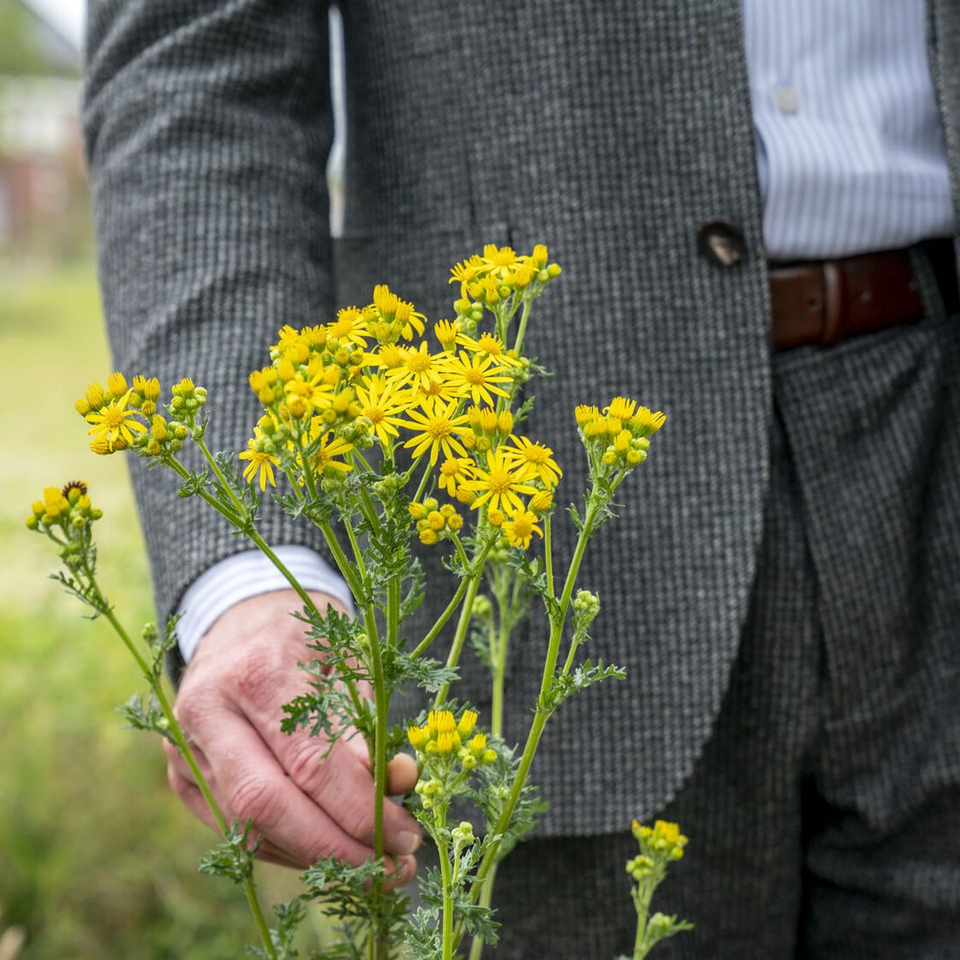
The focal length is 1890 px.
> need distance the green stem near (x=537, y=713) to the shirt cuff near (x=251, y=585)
214 millimetres
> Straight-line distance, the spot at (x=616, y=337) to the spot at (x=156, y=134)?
238 millimetres
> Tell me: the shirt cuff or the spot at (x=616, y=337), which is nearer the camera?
The shirt cuff
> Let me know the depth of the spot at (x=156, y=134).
879 millimetres
